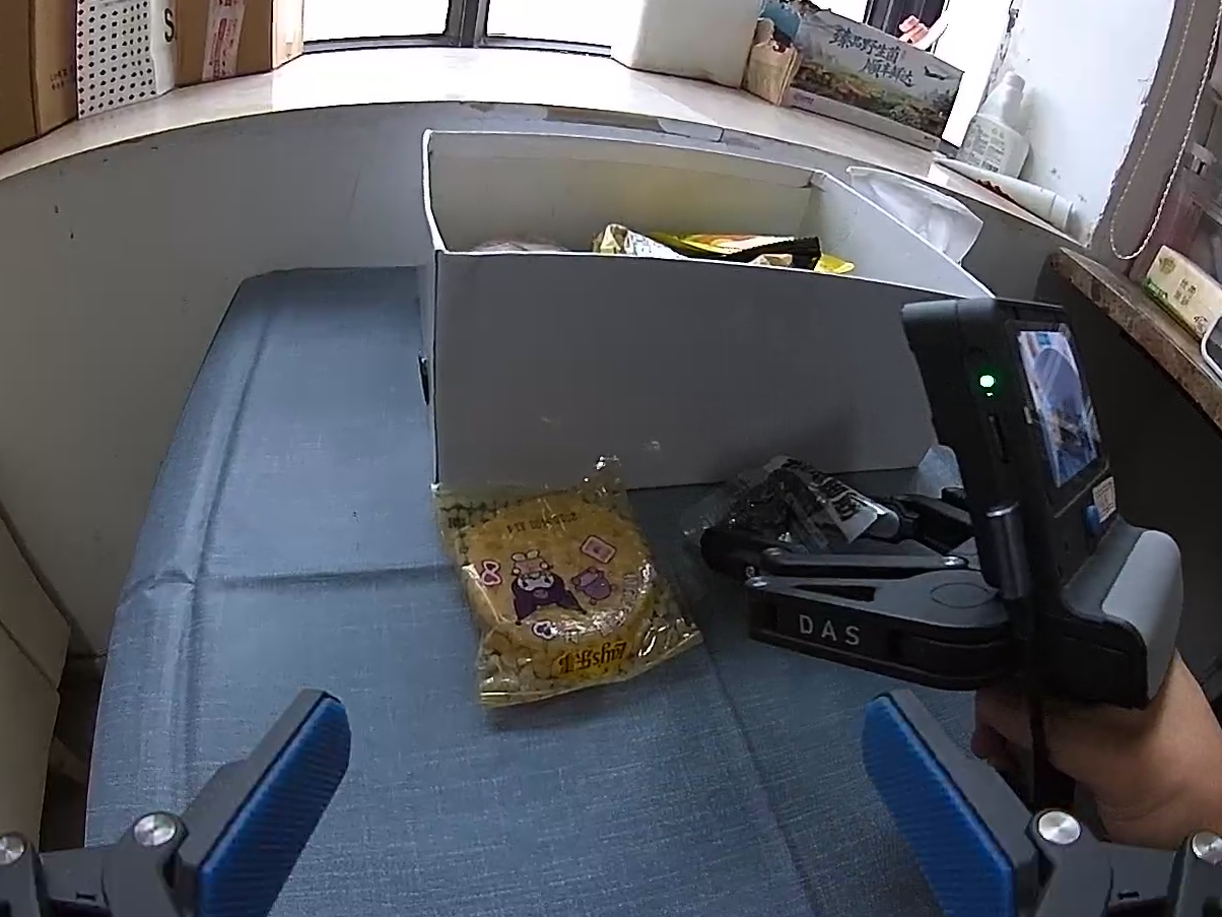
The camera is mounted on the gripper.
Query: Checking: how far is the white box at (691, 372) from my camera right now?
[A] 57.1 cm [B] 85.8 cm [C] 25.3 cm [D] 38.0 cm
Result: [C]
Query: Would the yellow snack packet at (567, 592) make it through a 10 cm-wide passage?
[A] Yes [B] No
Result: [A]
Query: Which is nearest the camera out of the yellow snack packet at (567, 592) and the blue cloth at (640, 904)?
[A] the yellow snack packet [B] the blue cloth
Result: [B]
